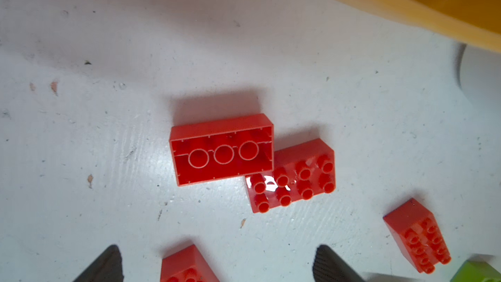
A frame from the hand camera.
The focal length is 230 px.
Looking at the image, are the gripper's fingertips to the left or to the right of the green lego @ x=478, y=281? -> left
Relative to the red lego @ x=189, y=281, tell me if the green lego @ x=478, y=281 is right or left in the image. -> right
